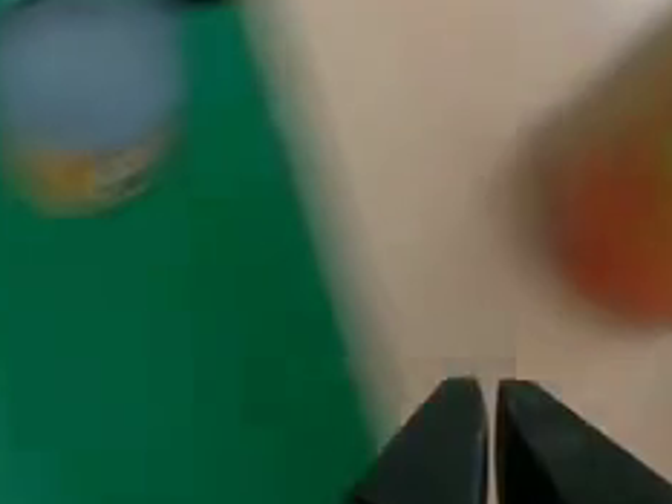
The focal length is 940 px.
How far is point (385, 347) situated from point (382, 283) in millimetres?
15

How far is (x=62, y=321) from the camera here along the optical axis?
34.3 cm

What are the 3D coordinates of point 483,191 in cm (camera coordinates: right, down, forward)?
(3.7, -1.5, 23.3)

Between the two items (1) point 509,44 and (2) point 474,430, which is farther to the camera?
(1) point 509,44

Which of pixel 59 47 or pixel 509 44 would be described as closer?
pixel 509 44

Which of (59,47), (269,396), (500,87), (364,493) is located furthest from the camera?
(269,396)

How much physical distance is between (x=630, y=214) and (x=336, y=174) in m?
0.069

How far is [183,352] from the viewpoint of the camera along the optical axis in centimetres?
34.9

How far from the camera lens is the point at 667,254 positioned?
198 mm

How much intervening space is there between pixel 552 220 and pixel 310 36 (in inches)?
2.99

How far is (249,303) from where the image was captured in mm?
360

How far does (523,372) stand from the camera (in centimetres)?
22.1

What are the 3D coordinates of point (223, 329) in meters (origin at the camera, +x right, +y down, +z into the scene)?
(-0.041, 0.029, 0.355)

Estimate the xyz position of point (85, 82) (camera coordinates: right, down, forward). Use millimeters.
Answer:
(-81, -55, 315)

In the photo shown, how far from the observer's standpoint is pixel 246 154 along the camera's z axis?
37.8cm

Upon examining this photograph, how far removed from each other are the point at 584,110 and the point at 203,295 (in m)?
0.181

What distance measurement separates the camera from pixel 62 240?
13.85 inches

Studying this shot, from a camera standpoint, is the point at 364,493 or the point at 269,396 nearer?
the point at 364,493

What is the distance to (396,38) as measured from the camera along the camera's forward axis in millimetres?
239

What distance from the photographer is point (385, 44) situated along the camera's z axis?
0.781 ft

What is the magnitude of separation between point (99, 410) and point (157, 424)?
0.067 feet

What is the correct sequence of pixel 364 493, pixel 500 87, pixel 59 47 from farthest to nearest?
pixel 59 47
pixel 500 87
pixel 364 493

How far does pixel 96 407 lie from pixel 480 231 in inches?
6.76
